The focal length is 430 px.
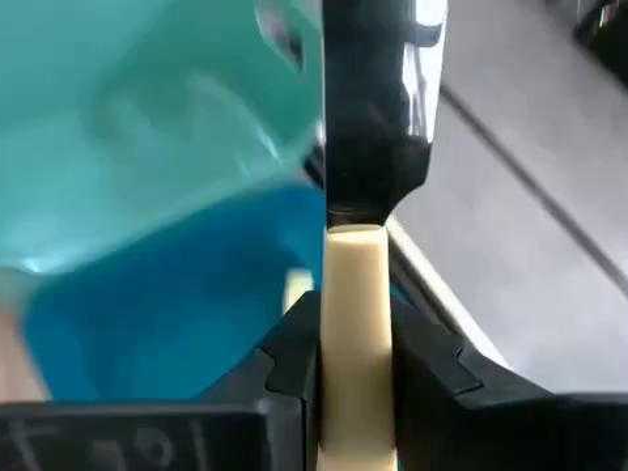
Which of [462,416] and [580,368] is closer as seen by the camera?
[462,416]

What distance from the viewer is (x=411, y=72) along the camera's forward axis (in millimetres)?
82

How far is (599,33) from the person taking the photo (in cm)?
224.3

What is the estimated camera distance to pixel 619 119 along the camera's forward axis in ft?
6.862

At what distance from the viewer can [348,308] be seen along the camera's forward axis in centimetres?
7.8

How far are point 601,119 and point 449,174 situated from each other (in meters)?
1.018

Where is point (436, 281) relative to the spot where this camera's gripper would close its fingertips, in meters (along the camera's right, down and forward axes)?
(0.082, 0.017, 0.211)

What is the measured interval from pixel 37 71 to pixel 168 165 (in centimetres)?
11.4

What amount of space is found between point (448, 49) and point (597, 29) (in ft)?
3.026

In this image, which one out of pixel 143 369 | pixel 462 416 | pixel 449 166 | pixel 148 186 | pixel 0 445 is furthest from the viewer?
pixel 449 166

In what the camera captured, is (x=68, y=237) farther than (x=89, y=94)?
No

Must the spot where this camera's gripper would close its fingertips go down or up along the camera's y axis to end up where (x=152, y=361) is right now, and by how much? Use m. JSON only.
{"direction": "down", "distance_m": 0.062}

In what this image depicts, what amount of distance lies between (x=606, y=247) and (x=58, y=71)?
190.7 centimetres

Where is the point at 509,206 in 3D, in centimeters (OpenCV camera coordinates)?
(76.8, -11.5, 165.7)

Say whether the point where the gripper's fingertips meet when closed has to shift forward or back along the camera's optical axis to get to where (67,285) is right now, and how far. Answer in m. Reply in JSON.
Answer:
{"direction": "forward", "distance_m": 0.113}

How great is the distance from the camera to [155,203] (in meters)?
0.320

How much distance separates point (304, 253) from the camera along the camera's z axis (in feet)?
1.036

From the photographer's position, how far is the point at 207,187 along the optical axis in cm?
33.8

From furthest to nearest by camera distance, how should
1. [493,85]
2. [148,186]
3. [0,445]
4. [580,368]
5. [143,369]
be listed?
[493,85]
[580,368]
[148,186]
[143,369]
[0,445]

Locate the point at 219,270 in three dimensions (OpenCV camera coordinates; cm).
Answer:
(-6.7, 2.5, 30.1)

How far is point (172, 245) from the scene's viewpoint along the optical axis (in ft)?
0.823

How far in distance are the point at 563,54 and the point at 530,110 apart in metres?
0.600

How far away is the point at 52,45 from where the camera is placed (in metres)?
0.303

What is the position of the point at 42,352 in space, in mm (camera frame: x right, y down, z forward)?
(-139, 60, 215)

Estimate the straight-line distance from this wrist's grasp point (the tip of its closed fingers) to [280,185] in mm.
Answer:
177

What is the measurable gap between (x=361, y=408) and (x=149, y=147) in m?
0.321
